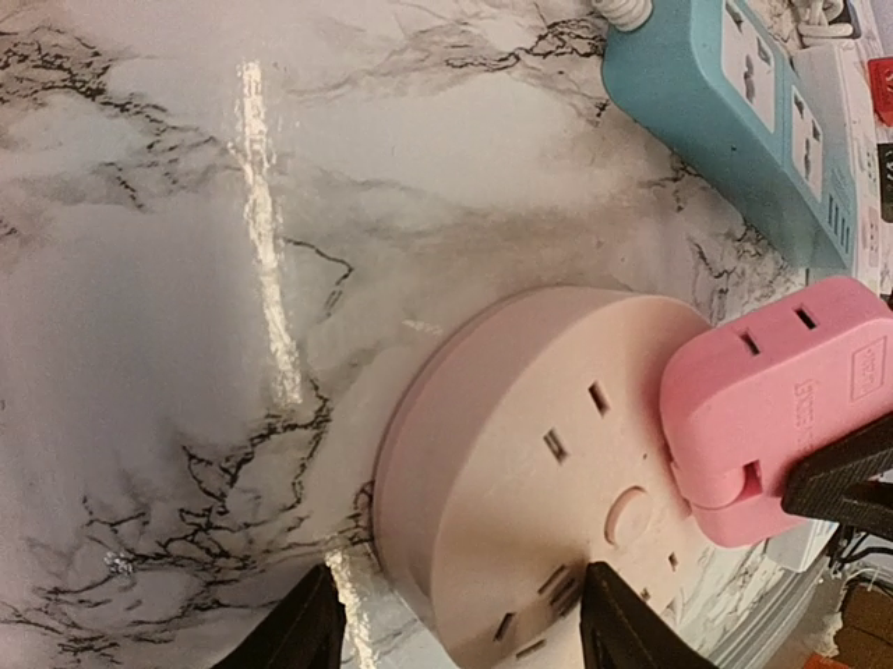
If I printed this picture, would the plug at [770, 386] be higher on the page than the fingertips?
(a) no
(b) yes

(b)

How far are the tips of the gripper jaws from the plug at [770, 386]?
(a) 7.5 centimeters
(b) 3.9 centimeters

(a)

